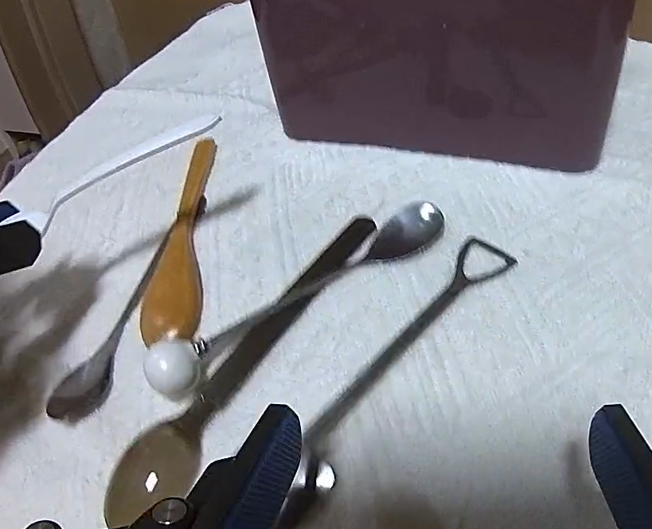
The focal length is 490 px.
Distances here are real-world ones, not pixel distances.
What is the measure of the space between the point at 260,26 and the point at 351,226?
0.116 metres

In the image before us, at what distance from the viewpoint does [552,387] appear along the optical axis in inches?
5.80

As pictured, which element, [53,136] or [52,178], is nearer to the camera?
[52,178]

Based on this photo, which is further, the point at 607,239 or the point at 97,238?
the point at 97,238

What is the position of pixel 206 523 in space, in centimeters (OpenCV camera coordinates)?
(-2.2, 4.3, 7.3)

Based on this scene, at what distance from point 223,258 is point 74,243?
0.358ft

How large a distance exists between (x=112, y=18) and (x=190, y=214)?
21.43 inches

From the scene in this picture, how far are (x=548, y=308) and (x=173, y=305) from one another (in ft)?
0.496

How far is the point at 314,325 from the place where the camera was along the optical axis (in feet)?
0.614

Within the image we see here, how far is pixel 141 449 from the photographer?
16.5 cm

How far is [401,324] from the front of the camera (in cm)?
17.9

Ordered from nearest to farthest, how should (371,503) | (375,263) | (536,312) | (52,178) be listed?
(371,503) < (536,312) < (375,263) < (52,178)

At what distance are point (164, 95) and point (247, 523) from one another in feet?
1.174

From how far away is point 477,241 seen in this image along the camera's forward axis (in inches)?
7.81

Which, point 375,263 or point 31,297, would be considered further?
point 31,297

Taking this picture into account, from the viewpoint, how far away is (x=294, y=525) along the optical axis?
137mm

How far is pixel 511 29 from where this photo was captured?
0.176 metres

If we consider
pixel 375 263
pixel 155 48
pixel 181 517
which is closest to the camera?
pixel 181 517

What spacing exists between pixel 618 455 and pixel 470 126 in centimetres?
17.8

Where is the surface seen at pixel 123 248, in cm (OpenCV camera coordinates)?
(-10.9, -0.9, 24.6)

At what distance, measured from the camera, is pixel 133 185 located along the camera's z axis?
0.284 m

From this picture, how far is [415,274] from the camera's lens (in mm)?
193

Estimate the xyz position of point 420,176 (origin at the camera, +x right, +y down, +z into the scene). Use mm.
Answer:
(45, -43, 233)
